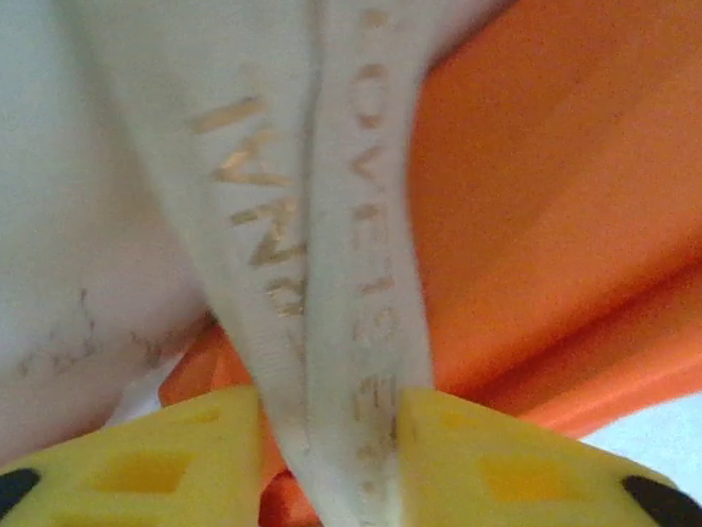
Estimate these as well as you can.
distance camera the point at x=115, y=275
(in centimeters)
about 9.4 cm
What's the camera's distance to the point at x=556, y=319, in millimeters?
about 98 mm
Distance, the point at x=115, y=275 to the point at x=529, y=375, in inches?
about 2.9 in
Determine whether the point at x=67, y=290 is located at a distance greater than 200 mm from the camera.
no
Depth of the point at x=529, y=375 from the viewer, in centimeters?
about 10.3 cm
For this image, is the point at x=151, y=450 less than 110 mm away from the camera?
yes
